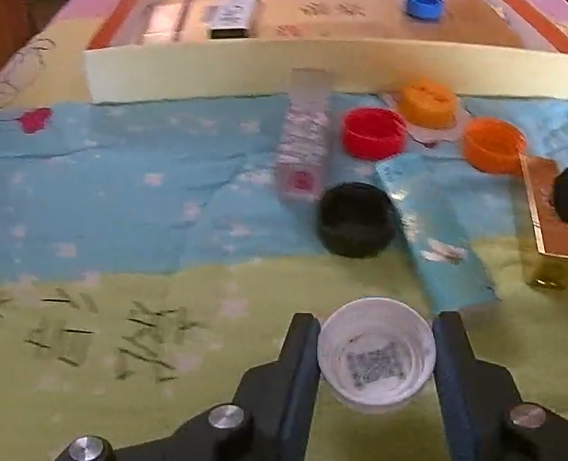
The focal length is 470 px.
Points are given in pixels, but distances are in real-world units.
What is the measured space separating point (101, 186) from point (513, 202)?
180mm

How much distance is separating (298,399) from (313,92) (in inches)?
6.34

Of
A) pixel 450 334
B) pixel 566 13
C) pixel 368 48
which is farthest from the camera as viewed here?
pixel 566 13

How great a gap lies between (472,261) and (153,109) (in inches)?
6.90

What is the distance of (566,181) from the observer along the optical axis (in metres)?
0.128

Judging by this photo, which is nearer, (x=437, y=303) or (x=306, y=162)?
(x=437, y=303)

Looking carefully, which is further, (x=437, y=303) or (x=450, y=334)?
(x=437, y=303)

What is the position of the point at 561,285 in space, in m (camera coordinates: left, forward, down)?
(-0.103, 0.154, 0.022)

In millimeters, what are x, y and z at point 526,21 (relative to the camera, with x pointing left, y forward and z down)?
(-178, 297, -160)

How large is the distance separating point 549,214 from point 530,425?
11.4 centimetres

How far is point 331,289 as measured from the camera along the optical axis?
0.530ft

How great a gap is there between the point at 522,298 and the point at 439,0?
257 mm

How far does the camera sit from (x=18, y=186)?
0.196m

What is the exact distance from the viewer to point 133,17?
30.1cm

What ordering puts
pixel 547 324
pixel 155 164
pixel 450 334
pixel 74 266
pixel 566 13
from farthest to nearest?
pixel 566 13, pixel 155 164, pixel 74 266, pixel 547 324, pixel 450 334

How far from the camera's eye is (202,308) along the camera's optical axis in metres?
0.156

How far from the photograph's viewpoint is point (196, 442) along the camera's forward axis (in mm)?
77

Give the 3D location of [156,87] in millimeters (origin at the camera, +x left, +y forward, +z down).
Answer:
(70, 238, -74)

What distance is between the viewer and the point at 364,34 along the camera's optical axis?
29.3 cm

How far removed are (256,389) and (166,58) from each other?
18.6cm

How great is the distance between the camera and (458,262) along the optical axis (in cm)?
15.3

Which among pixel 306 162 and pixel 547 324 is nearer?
pixel 547 324

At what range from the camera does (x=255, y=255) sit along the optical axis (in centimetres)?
17.2
